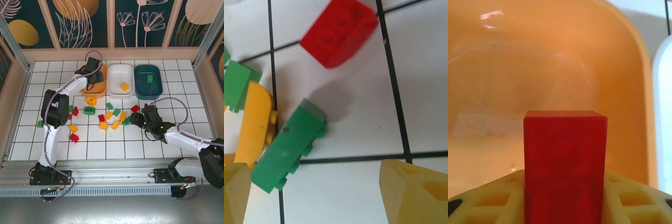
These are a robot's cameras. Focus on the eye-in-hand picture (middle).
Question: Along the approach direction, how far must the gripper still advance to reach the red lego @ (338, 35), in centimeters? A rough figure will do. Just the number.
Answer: 8

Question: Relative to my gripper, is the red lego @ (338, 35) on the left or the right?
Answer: right

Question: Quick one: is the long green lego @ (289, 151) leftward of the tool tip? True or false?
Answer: True

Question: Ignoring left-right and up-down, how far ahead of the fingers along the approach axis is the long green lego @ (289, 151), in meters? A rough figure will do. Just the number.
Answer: 0.04

